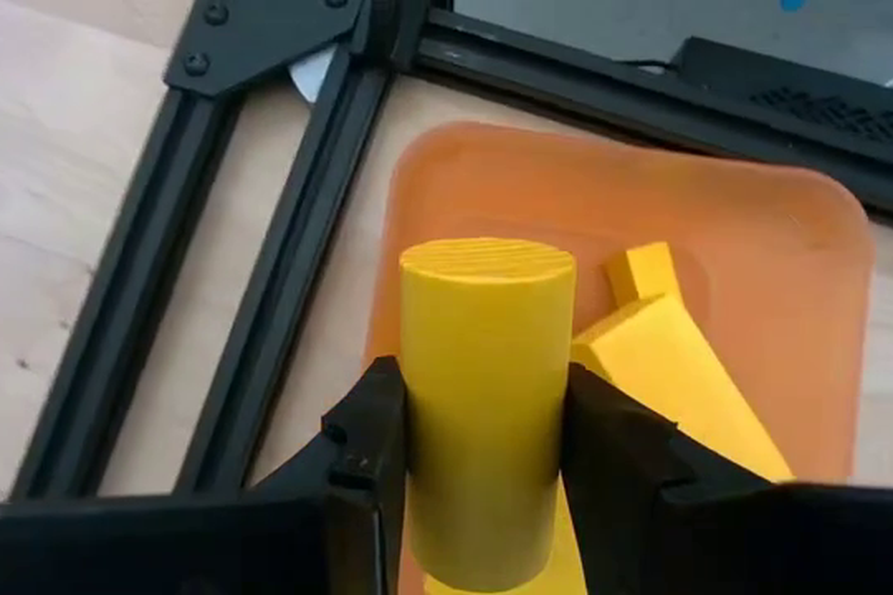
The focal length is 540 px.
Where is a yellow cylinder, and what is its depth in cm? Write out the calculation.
Position in the image: (485, 380)
Edge pixels: (413, 412), (560, 415)
Span in the image = √((560 − 413)² + (415 − 412)²) = 147 px
Physical span ≈ 2.4 cm
Depth = focal length × physical span / span in the image = 540 × 2.4 / 147 = 8.8 cm
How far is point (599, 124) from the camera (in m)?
0.203
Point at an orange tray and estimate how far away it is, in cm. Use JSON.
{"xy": [791, 298], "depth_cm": 20.3}
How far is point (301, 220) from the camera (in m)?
0.192
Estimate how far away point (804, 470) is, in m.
0.197
